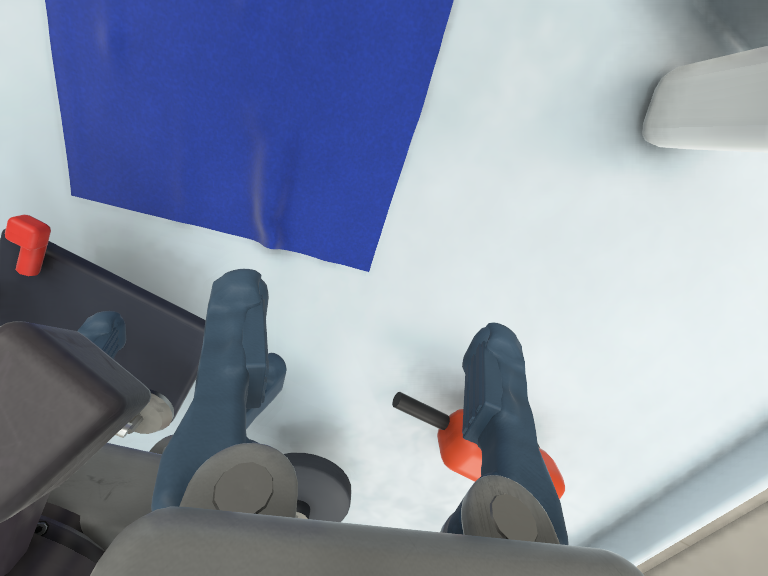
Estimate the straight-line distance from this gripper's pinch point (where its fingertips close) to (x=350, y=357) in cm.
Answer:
25.3

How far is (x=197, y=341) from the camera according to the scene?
271mm

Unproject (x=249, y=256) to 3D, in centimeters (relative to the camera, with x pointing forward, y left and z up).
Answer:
(31.8, 12.6, 3.0)

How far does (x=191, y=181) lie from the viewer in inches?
11.35

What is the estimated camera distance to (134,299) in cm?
25.6

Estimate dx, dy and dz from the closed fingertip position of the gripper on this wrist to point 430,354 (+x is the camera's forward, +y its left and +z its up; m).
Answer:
(0.241, -0.054, -0.060)

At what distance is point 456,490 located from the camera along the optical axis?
45.4 centimetres

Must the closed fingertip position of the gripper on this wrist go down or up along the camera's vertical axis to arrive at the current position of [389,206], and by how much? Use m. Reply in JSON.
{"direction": "up", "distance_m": 0.084}

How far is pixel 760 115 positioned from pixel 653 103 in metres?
0.086

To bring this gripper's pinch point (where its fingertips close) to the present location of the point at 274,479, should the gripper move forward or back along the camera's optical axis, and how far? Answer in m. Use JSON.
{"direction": "back", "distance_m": 0.063}

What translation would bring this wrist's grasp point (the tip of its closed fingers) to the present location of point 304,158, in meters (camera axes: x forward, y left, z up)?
(0.159, 0.062, 0.120)

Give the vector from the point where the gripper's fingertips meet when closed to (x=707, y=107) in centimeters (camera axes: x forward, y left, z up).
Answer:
(8.8, -20.5, 12.4)

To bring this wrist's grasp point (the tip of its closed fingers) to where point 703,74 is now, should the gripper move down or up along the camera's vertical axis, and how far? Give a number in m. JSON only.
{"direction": "up", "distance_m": 0.148}

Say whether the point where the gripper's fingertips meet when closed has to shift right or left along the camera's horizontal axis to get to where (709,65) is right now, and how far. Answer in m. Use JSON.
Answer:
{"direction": "right", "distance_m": 0.210}

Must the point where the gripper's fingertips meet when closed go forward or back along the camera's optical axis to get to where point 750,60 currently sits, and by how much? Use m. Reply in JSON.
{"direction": "forward", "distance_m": 0.067}

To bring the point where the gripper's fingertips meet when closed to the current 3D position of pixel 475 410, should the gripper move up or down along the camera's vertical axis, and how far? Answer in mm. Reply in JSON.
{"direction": "down", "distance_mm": 23}

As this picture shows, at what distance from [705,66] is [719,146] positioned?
5.4 cm

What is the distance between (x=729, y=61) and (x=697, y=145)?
4.7cm

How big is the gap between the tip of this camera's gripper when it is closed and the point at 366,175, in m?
0.197

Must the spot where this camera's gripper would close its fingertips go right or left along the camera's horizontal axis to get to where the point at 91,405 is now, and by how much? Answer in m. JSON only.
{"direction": "left", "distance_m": 0.045}
